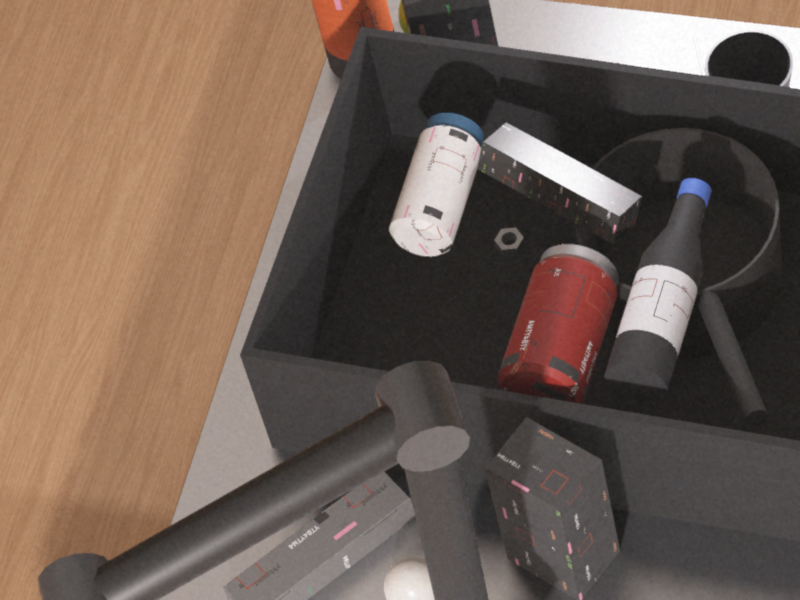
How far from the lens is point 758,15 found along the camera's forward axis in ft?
14.933

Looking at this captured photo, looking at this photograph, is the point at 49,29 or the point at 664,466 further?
the point at 49,29

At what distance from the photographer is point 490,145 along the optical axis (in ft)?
11.212

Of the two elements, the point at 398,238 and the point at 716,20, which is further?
the point at 716,20

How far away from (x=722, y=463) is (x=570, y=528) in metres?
0.154

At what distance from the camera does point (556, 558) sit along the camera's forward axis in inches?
128.82

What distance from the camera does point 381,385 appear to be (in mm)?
2843

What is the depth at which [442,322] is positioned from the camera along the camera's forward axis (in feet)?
11.535

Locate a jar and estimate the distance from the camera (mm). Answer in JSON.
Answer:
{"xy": [560, 325], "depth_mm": 3283}

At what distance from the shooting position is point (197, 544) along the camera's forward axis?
2813 mm

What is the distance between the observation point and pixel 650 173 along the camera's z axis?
3512 mm

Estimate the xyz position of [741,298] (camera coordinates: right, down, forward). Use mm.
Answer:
(330, -1, 3389)

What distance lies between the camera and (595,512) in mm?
3249

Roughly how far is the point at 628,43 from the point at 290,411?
1.926ft

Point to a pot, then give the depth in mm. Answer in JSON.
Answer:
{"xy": [724, 235], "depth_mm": 3518}

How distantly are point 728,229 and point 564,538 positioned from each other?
45.4 cm

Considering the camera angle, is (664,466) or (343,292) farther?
(343,292)

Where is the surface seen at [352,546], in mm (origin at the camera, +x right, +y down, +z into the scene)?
(-45, 236, 3355)

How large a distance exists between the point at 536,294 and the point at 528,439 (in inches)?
6.32
